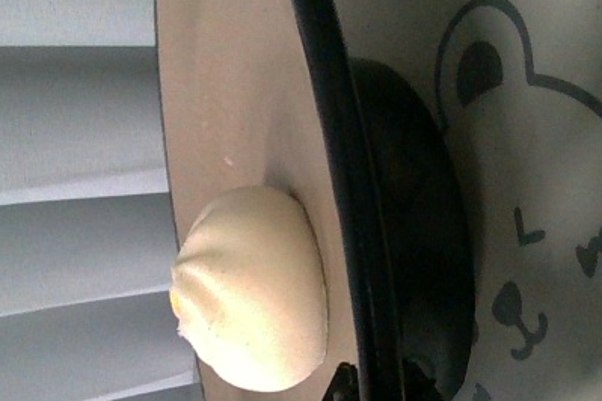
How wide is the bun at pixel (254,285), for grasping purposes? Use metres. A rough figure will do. 0.04 metres
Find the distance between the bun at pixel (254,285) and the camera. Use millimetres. 154 millimetres
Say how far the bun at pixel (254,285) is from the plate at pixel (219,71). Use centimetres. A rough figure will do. 8 centimetres
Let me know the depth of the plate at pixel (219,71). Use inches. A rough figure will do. 8 inches
